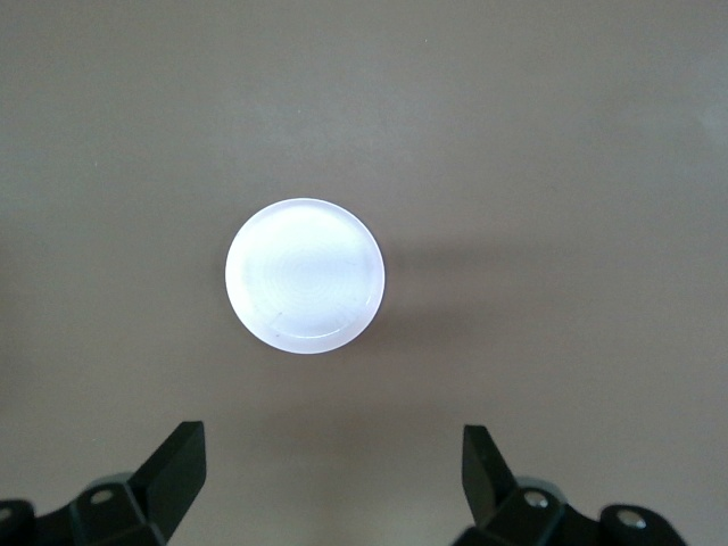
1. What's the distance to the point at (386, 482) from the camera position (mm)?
The depth is 582 millimetres.
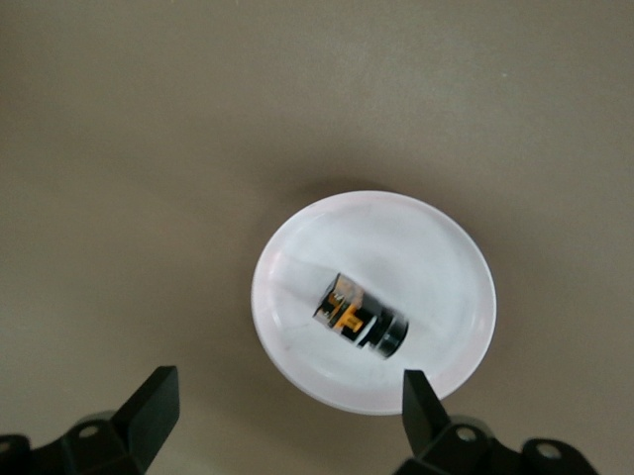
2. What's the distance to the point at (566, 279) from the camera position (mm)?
The depth is 276 millimetres.
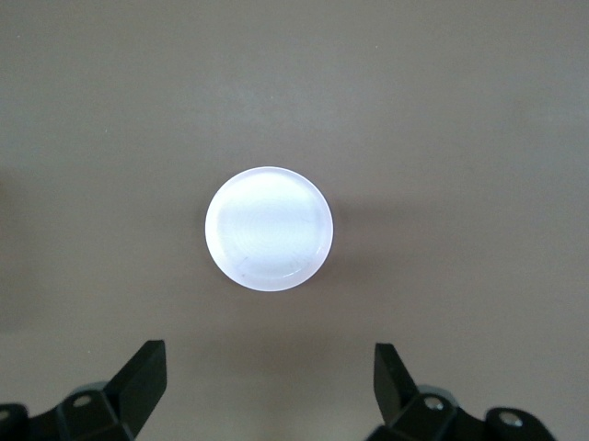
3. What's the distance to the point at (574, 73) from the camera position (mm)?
The depth is 497 millimetres.
